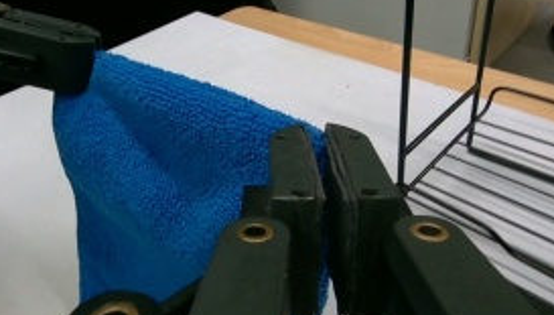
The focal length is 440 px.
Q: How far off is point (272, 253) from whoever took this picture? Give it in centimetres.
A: 6.6 centimetres
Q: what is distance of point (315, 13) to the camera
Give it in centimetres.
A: 185.0 centimetres
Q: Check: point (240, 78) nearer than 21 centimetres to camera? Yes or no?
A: No
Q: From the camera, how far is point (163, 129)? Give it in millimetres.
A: 160 millimetres
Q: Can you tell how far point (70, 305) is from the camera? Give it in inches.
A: 11.4 inches
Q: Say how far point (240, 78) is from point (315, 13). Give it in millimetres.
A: 1459 millimetres
